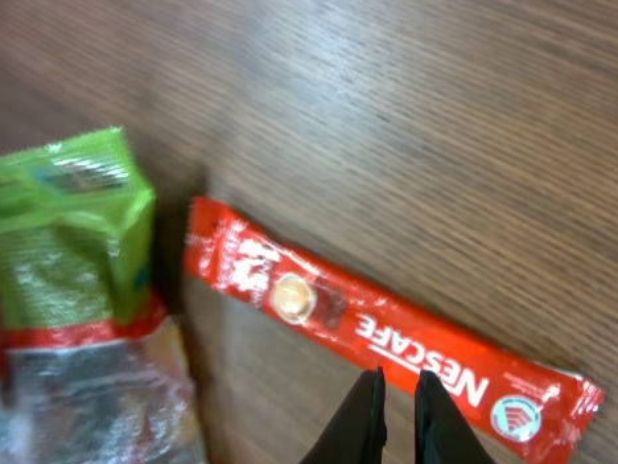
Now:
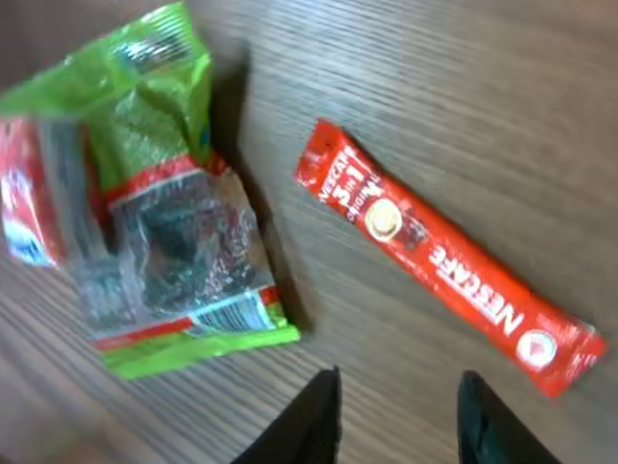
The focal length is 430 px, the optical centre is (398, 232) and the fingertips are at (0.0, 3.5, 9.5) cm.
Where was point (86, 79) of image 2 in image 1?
out of view
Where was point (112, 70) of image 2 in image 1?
[29, 188]
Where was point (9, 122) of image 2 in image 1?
out of view
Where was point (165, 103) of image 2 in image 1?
[88, 246]
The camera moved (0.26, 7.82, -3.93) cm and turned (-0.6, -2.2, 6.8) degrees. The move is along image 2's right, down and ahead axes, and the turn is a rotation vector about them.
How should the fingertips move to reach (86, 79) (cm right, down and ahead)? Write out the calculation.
Same point in image 1: out of view, so can't triangulate
Depth by eye ≈ 21.1 cm
Right of the camera ≈ -15.5 cm
Down from the camera ≈ -7.6 cm
Offset = (right, down, depth) − fingertips = (-15.5, -7.6, 21.1) − (0.0, 3.5, 9.5) = (-15.5, -11.1, 11.6) cm
If I closed now, would that point be between the fingertips? no
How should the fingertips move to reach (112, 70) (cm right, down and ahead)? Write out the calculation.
Same point in image 1: (29, 188)
Lens distortion: small
With the camera's turn undone = (29, 188) rotated by (0.6, 2.2, -6.8) degrees = (54, 227)
Disparity in y = 227 − 70 = 157 px
Pixels from centre = 227 − 232 = -5 px
Depth = (focal length × move down − pixels from centre × move ahead) ÷ disparity = (430 × 7.82 − (-5) × (-3.93)) ÷ 157 = (3362.6 − 19.65) ÷ 157 = 3342.95 ÷ 157 = 21.3 cm
Right of the camera ≈ -14.4 cm
Down from the camera ≈ -8.1 cm
Offset = (right, down, depth) − fingertips = (-14.4, -8.1, 21.3) − (0.0, 3.5, 9.5) = (-14.4, -11.6, 11.8) cm
If I closed now, would that point be between the fingertips? no
